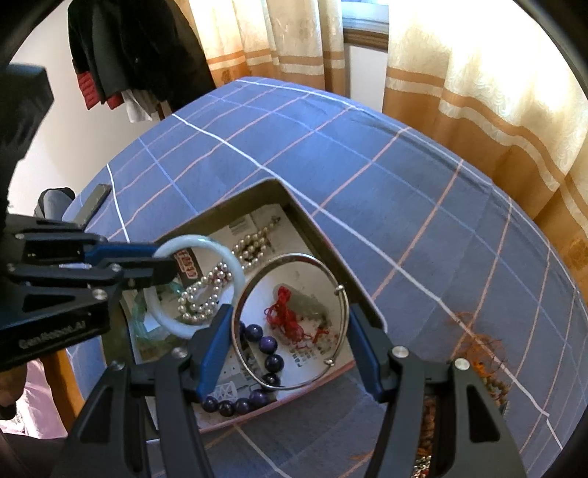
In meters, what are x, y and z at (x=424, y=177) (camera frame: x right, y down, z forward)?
(0.155, -0.083, 0.210)

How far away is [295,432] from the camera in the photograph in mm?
125

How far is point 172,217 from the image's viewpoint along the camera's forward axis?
233 millimetres

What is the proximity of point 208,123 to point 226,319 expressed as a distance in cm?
35.5

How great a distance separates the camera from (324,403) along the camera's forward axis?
0.13 metres

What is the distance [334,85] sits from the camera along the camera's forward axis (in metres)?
0.60

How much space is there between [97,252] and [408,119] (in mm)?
723

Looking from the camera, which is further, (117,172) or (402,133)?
(117,172)

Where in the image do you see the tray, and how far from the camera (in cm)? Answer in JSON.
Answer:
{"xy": [265, 188], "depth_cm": 18.5}

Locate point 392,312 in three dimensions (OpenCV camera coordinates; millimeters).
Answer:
(82, 48, 157)

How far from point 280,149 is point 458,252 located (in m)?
0.23

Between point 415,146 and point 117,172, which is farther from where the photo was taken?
point 117,172

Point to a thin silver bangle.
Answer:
(340, 294)

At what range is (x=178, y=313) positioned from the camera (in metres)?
0.18

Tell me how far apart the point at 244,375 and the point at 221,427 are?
0.178 feet

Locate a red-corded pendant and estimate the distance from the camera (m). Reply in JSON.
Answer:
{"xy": [285, 313], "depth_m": 0.159}

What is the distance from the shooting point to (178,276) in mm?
193

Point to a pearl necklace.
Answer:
(206, 294)

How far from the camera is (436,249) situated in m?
0.17

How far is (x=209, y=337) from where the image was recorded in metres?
0.09

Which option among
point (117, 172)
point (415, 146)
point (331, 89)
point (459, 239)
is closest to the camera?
point (459, 239)
